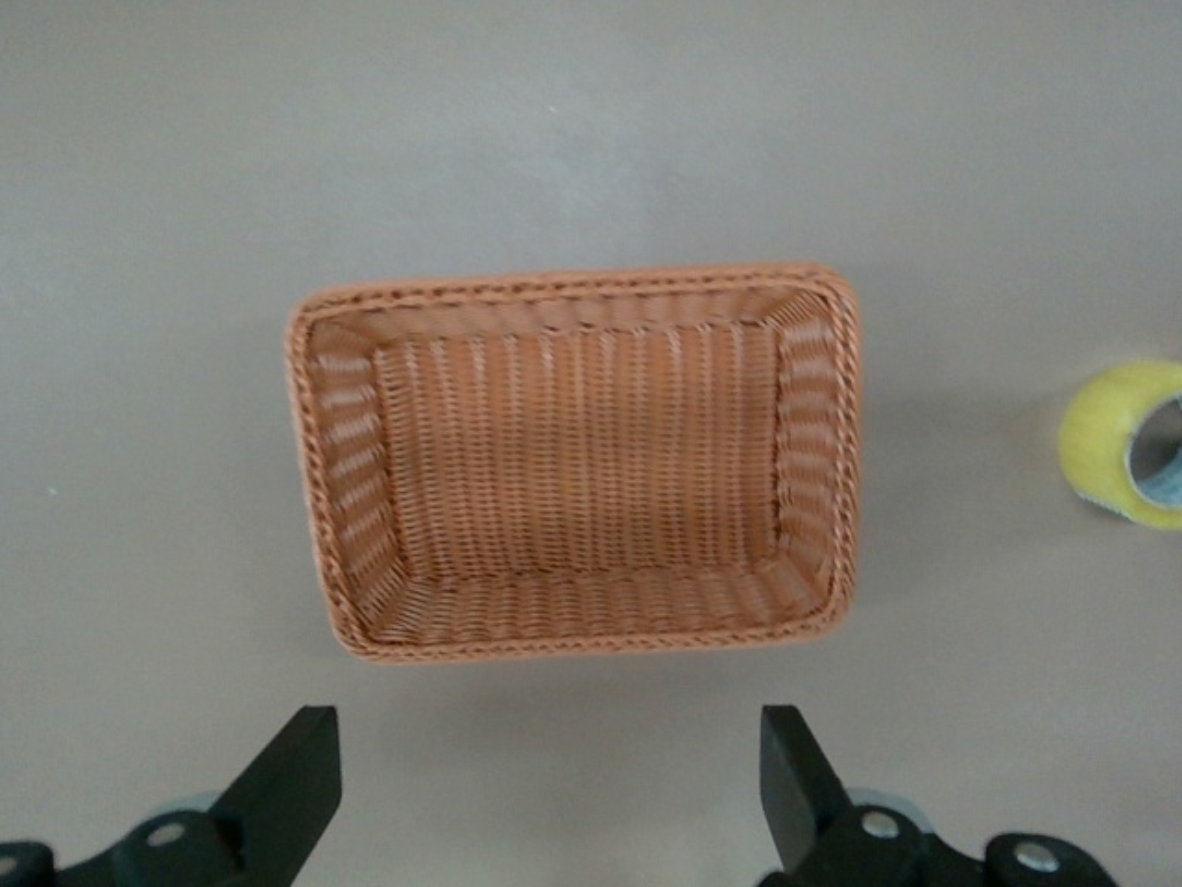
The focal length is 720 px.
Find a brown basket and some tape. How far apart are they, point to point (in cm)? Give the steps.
Brown basket: pixel (560, 462), depth ≈ 50.1 cm
Tape: pixel (1121, 416), depth ≈ 46.9 cm
Gap in the image plane ≈ 37.4 cm
Depth gap = 50.1 - 46.9 = 3.2 cm
Distance = √(gap in the image plane² + depth gap²) = √(37.4² + 3.2²) = 37.5 cm
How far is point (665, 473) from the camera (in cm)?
50.6
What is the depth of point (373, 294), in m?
0.419
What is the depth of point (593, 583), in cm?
51.0
